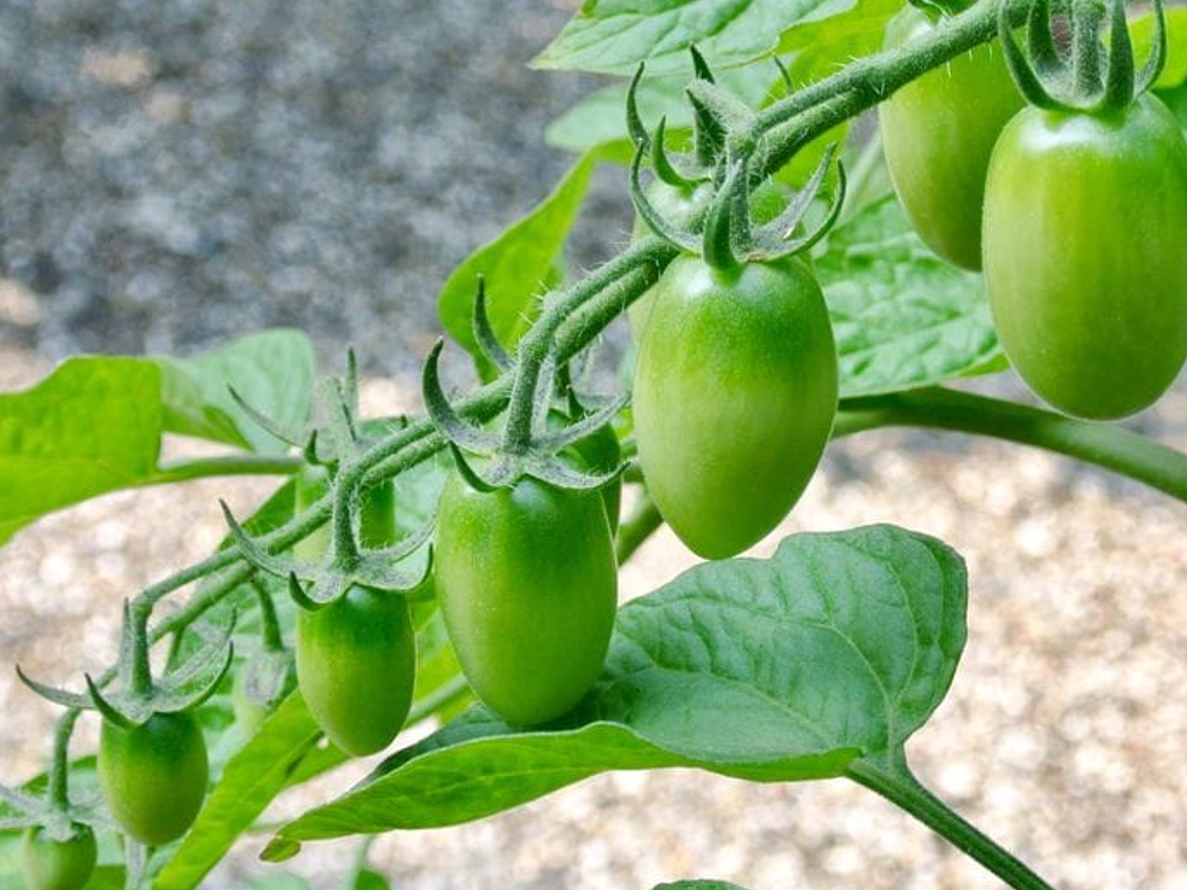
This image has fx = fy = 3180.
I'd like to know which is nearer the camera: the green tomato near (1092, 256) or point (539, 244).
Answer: The green tomato near (1092, 256).
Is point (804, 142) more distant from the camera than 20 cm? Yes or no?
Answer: Yes.
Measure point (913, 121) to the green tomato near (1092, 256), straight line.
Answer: Around 4.0 cm.
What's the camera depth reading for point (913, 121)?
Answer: Around 38.3 cm.
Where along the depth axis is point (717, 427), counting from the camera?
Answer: Around 36.4 cm.
